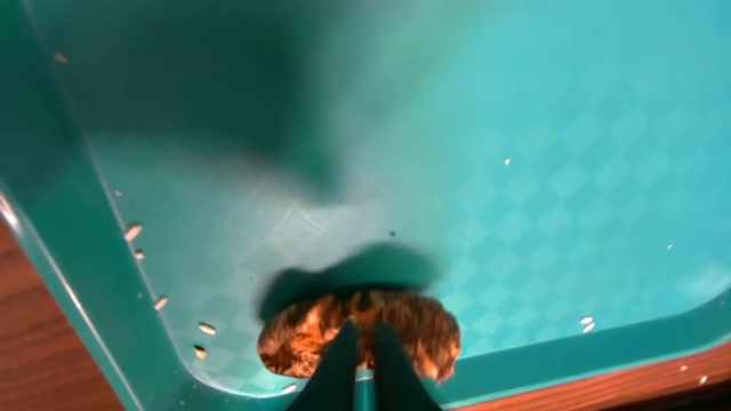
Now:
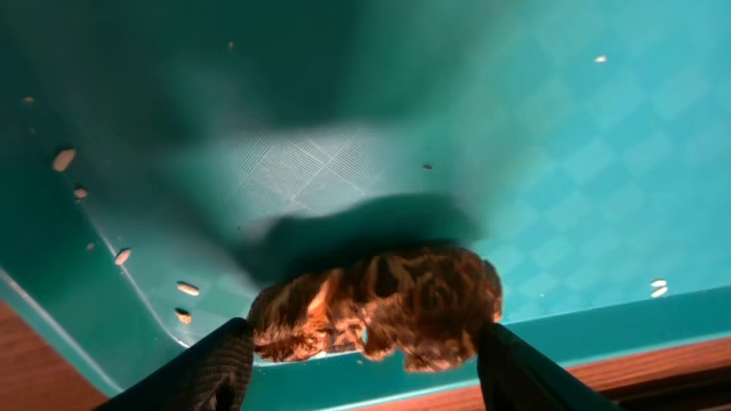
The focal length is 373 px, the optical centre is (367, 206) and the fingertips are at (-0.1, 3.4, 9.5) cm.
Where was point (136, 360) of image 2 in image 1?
[159, 389]
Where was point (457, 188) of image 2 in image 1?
[416, 247]
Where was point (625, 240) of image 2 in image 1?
[551, 285]
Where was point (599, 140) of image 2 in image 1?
[516, 215]
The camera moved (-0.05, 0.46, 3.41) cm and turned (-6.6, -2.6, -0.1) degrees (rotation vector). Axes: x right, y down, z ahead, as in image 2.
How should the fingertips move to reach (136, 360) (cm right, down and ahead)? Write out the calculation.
Same point in image 1: (159, 389)
Lens distortion: small
Without the rotation = (159, 389) rotated by (6.6, 2.6, 0.1) degrees = (189, 335)
Parallax in x = 189 - 136 = 53 px
Pixels from centre = 189 - 367 = -178 px
Depth = (focal length * move right - pixels from centre * move ahead) / parallax = (373 * (-0.05) - (-178) * 3.41) / 53 = (-18.65 - (-606.98)) / 53 = 588.33 / 53 = 11.1 cm
Right of the camera = (x - centre x) * depth / focal length = (136 - 367) * 11.1 / 373 = -6.9 cm
Down from the camera = (y - centre y) * depth / focal length = (360 - 206) * 11.1 / 373 = 4.6 cm
Offset = (right, down, depth) - fingertips = (-6.9, 4.6, 11.1) - (-0.1, 3.4, 9.5) = (-6.8, 1.2, 1.6) cm
Between the fingers? no
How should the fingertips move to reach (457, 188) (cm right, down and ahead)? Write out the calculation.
Same point in image 1: (416, 247)
Lens distortion: small
Without the rotation = (416, 247) rotated by (6.6, 2.6, 0.1) degrees = (433, 204)
Parallax in x = 433 - 457 = -24 px
Pixels from centre = 433 - 367 = 66 px
Depth = (focal length * move right - pixels from centre * move ahead) / parallax = (373 * (-0.05) - 66 * 3.41) / (-24) = (-18.65 - 225.06) / (-24) = -243.71 / (-24) = 10.2 cm
Right of the camera = (x - centre x) * depth / focal length = (457 - 367) * 10.2 / 373 = 2.5 cm
Down from the camera = (y - centre y) * depth / focal length = (188 - 206) * 10.2 / 373 = -0.5 cm
Offset = (right, down, depth) - fingertips = (2.5, -0.5, 10.2) - (-0.1, 3.4, 9.5) = (2.6, -3.9, 0.7) cm
Between the fingers? no
